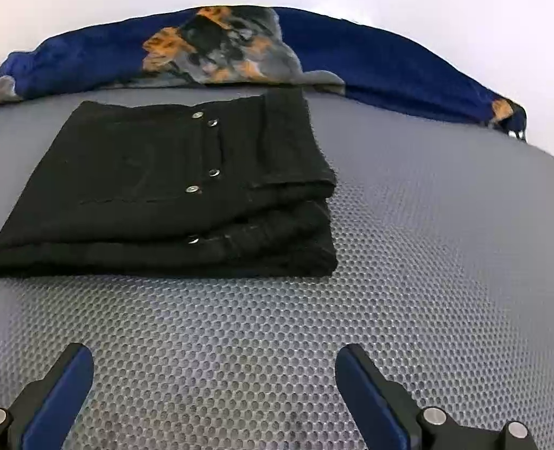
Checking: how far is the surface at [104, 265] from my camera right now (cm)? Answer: ~20.5 cm
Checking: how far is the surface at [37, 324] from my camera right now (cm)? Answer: ~17.6 cm
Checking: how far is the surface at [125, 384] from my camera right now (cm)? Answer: ~16.1 cm
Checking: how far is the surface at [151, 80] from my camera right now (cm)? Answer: ~43.6 cm
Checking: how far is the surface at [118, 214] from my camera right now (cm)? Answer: ~21.8 cm
